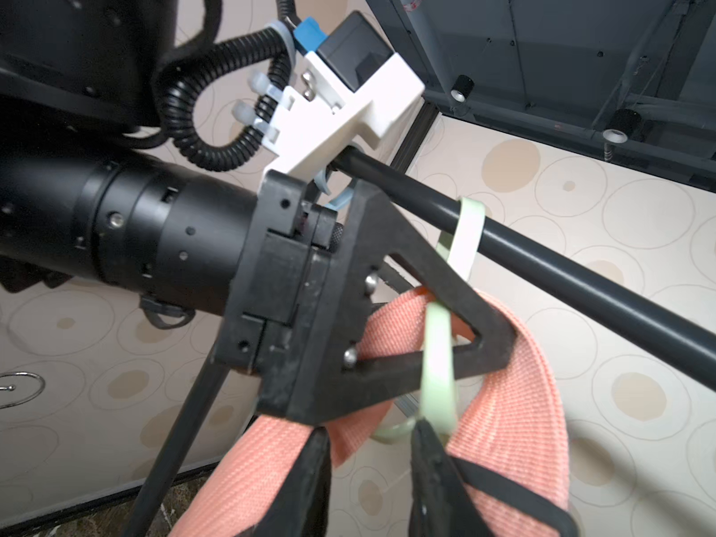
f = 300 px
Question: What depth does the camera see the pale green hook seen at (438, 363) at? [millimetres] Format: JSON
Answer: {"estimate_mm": 100}

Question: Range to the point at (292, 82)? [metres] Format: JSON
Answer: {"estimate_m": 0.148}

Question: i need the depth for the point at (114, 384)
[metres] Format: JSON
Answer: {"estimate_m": 0.523}

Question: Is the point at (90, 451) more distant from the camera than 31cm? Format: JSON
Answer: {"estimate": true}

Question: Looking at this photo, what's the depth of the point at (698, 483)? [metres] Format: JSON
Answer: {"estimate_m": 0.358}

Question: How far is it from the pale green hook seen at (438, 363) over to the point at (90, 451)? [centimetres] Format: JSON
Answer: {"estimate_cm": 72.8}

